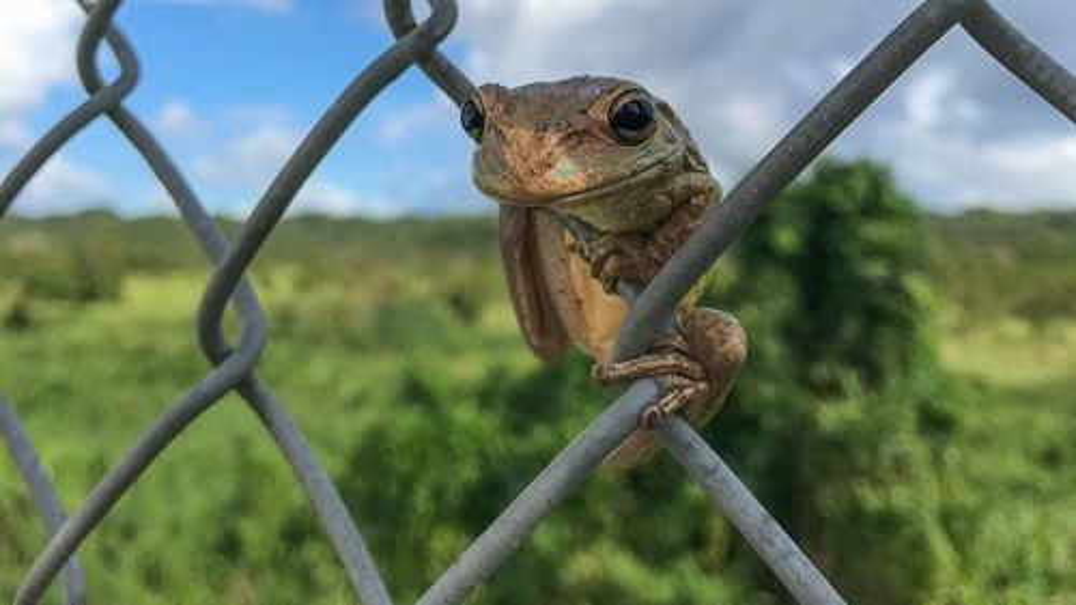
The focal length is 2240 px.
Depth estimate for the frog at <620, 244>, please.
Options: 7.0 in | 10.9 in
10.9 in
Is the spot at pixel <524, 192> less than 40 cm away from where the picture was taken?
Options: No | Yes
Yes
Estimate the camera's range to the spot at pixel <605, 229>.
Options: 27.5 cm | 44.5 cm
27.5 cm
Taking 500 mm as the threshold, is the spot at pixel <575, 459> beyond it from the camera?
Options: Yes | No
No
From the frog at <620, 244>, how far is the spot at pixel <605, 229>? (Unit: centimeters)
0.3 cm.
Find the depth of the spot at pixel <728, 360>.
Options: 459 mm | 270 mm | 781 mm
270 mm
